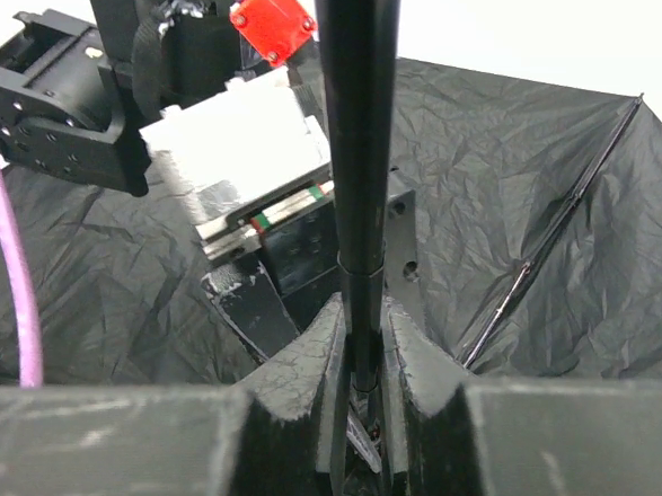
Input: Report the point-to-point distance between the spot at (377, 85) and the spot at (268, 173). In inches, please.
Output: 4.6
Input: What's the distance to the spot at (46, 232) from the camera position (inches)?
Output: 20.1
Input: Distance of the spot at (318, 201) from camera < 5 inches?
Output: no
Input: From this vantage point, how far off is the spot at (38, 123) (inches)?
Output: 9.5
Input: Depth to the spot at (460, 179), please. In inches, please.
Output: 19.3
